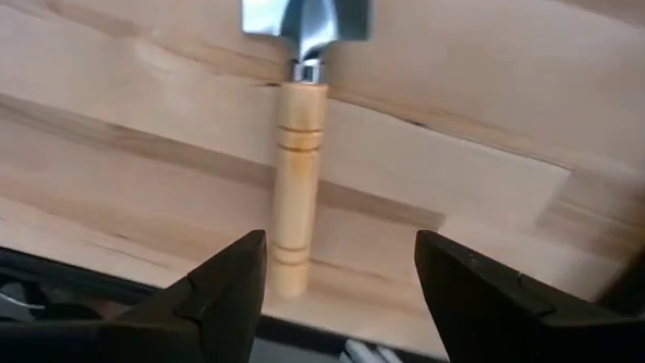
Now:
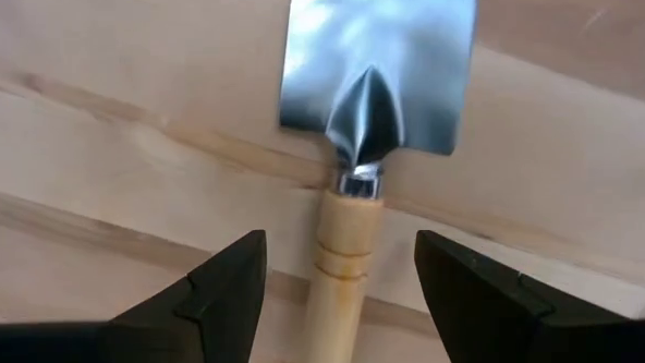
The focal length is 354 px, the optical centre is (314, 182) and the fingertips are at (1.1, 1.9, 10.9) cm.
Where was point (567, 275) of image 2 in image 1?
[492, 158]
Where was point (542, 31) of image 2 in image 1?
out of view
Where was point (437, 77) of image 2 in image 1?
out of view
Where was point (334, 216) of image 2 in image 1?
[289, 100]
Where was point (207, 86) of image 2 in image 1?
[187, 0]
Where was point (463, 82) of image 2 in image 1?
out of view
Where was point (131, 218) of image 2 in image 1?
[137, 121]
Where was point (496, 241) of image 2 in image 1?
[427, 127]
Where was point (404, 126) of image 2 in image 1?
[336, 22]
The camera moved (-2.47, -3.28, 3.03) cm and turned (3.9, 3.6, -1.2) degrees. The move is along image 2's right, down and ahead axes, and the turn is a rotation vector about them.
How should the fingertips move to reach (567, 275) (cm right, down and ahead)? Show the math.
In image 1: (492, 158)
Lens distortion: small
Corrected for the turn = (492, 158) rotated by (-3.9, -3.6, 1.2) degrees = (465, 186)
Disparity in x = 465 − 567 = -102 px
Pixels from centre = 465 − 314 = 151 px
Depth = (focal length × move right − pixels from centre × move ahead) / disparity = (354 × (-2.47) − 151 × 3.03) / (-102) = (-874.38 − 457.53) / (-102) = -1331.91 / (-102) = 13.1 cm
Right of the camera = (x − centre x) × depth / focal length = (567 − 314) × 13.1 / 354 = 9.4 cm
Down from the camera = (y − centre y) × depth / focal length = (275 − 182) × 13.1 / 354 = 3.4 cm
Offset = (right, down, depth) − fingertips = (9.4, 3.4, 13.1) − (1.1, 1.9, 10.9) = (8.3, 1.5, 2.2) cm
Between the fingers? no
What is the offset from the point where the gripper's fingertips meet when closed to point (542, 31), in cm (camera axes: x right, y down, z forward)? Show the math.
In image 1: out of view, so can't triangulate
Estimated depth ≈ 9.6 cm
Right of the camera = (x − centre x) × depth / focal length = (542 − 314) × 9.6 / 354 = 6.2 cm
Down from the camera = (y − centre y) × depth / focal length = (31 − 182) × 9.6 / 354 = -4.1 cm
Offset = (right, down, depth) − fingertips = (6.2, -4.1, 9.6) − (1.1, 1.9, 10.9) = (5.1, -6.0, -1.3) cm
Between the fingers? no
